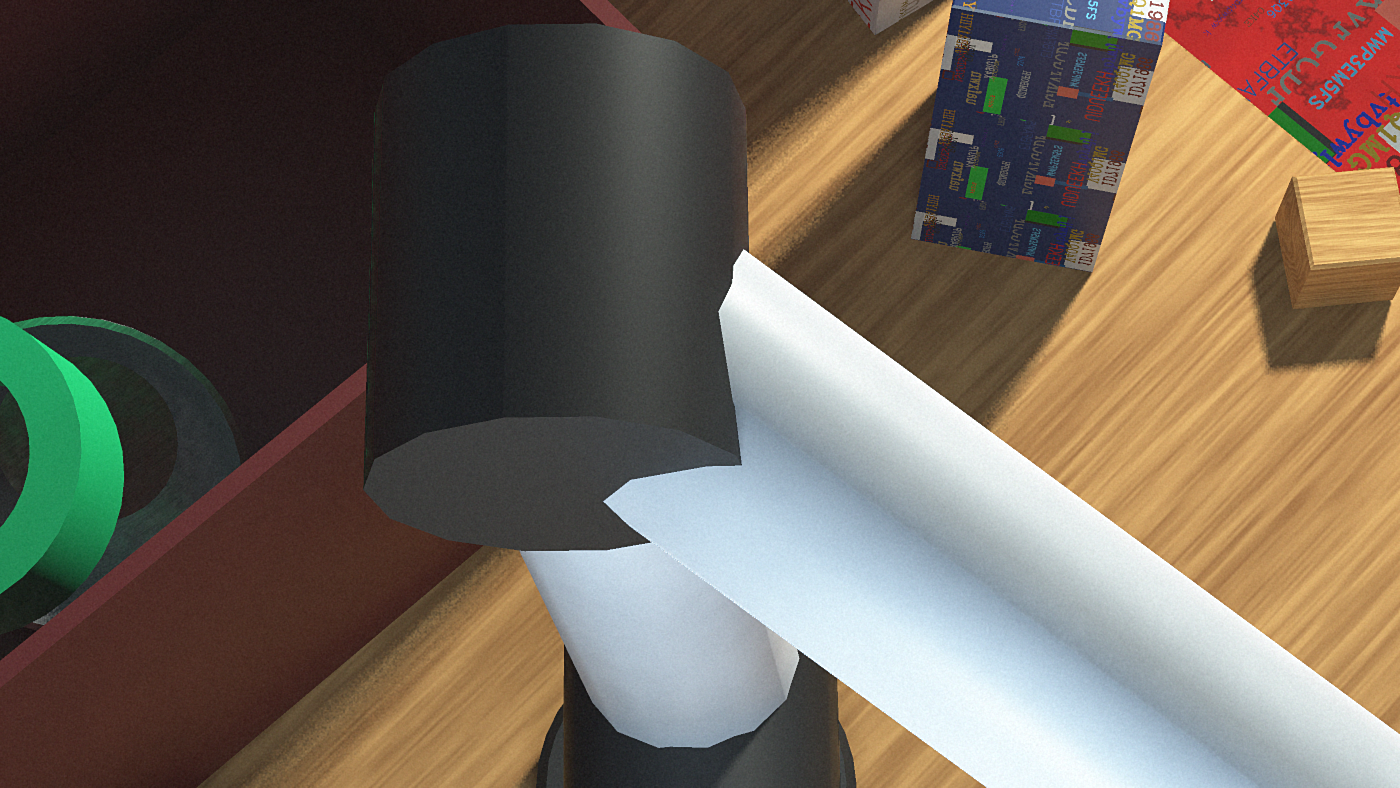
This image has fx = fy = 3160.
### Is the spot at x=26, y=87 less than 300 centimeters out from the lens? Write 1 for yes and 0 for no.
1

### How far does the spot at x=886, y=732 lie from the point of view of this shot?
I'd estimate 121 centimeters.

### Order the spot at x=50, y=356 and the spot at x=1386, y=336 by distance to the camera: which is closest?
The spot at x=50, y=356.

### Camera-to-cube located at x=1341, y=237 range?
About 125 centimeters from the camera.

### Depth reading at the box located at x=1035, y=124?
Around 118 centimeters.

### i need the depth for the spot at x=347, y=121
Approximately 130 centimeters.

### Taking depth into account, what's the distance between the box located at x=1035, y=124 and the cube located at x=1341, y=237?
About 15 centimeters apart.

